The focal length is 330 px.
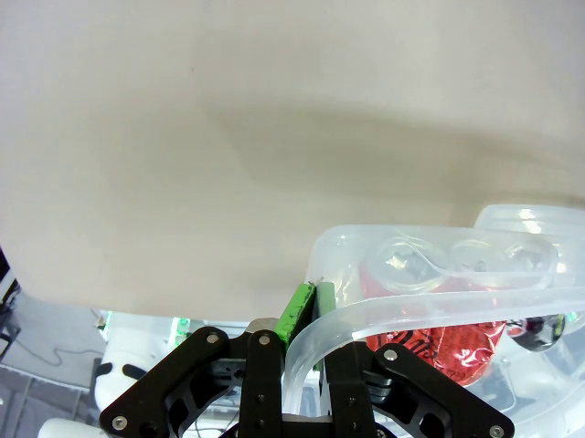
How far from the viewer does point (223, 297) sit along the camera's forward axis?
0.420m

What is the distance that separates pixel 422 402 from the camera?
0.280ft

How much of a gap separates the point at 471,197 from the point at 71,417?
332.2cm

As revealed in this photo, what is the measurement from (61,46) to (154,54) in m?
0.103

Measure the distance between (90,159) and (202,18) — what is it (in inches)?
7.16

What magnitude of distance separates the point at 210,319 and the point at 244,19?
14.90 inches

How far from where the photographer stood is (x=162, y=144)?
0.296 m

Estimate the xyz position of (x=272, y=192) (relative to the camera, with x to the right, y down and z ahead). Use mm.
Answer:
(-20, -32, 334)

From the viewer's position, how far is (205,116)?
28.4 cm

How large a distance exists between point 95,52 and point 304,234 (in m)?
0.288

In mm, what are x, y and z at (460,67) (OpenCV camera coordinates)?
(161, -151, 265)

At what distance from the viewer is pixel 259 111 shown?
286 mm

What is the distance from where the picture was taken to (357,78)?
272 mm

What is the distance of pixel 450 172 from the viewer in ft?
1.086

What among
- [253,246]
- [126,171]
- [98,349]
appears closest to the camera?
[126,171]

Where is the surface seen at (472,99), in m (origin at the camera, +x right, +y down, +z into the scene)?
(0.181, -0.126, 0.283)

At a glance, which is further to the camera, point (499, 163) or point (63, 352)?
point (63, 352)

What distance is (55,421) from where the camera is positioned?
0.352 m

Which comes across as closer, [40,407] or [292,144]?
[292,144]

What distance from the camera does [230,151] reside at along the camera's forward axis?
30.5 centimetres

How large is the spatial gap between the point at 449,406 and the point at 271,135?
0.267 meters

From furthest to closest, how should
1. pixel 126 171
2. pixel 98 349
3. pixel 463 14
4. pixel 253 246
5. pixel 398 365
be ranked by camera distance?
pixel 98 349 > pixel 253 246 > pixel 126 171 > pixel 463 14 > pixel 398 365
